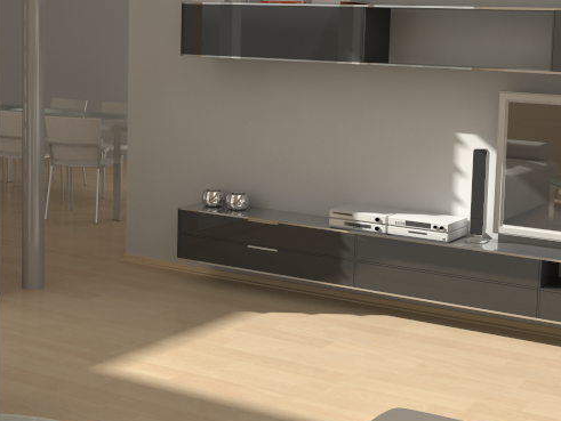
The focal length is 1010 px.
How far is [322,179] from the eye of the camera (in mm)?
5808

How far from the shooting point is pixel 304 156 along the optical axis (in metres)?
5.85

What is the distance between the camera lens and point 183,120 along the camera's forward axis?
6.29 meters

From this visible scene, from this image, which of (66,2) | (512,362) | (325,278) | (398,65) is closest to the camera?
(512,362)

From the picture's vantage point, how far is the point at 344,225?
17.9 ft

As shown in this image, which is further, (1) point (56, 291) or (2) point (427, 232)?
(1) point (56, 291)

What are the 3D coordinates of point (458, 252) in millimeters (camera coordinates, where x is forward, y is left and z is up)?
(5085, -898, -213)

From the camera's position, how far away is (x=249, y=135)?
604 cm

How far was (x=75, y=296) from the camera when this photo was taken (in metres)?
5.78

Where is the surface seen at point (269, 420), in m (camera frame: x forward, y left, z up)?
(4.01, 0.04, -0.81)

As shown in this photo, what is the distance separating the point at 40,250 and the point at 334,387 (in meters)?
2.25

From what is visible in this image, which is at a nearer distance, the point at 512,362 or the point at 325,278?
the point at 512,362

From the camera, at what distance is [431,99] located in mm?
5376

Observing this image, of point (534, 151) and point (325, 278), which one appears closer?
point (534, 151)

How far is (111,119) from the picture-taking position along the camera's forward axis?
843cm

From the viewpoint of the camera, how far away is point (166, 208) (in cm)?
645

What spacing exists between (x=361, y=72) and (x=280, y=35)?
498 mm

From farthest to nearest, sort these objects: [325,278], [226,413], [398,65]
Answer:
[325,278], [398,65], [226,413]

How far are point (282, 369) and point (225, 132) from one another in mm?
1953

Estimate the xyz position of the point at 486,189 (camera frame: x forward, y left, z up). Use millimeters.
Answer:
(5150, -1055, 104)

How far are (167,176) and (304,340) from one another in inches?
71.8

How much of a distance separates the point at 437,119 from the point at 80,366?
7.28 ft

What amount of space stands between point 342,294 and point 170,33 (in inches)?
76.1
